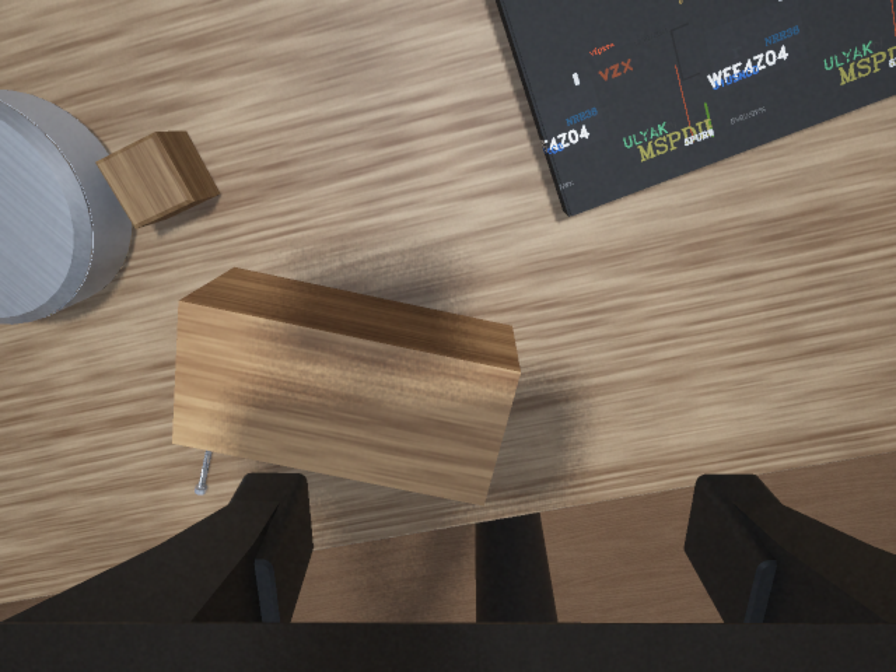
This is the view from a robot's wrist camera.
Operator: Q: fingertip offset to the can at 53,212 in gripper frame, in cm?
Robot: Left by 14.8 centimeters, up by 3.6 centimeters and forward by 12.1 centimeters.
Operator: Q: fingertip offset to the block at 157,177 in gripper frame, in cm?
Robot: Left by 11.3 centimeters, up by 4.7 centimeters and forward by 12.8 centimeters.
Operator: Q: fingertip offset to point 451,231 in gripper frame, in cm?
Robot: Left by 0.7 centimeters, up by 2.4 centimeters and forward by 14.9 centimeters.
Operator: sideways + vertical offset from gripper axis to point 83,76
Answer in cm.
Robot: Left by 14.8 centimeters and up by 8.2 centimeters.
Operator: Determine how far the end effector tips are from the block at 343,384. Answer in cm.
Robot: Approx. 11.4 centimeters.
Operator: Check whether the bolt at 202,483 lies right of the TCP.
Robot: No.
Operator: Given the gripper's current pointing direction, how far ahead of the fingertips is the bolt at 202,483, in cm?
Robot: Approx. 15.1 centimeters.
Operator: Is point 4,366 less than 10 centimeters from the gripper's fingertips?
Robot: No.
